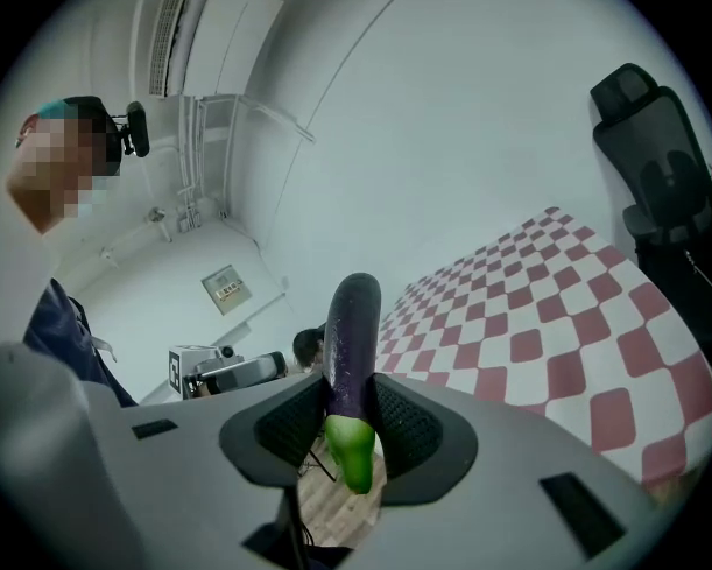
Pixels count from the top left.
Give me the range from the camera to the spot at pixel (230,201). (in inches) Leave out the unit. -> 79.8
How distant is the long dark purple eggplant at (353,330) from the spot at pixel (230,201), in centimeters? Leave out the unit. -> 288.8
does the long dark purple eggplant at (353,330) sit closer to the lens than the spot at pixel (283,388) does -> No
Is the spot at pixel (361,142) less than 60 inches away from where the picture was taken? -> Yes
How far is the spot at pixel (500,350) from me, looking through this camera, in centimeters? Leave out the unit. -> 31.5
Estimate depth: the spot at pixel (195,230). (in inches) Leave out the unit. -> 73.8
